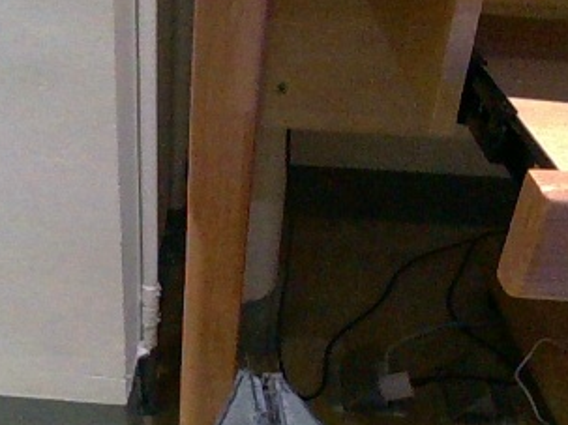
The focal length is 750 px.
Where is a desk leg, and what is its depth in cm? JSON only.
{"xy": [229, 8], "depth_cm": 39.2}
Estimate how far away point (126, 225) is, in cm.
85.5
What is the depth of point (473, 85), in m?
0.402
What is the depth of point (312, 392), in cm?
117.5
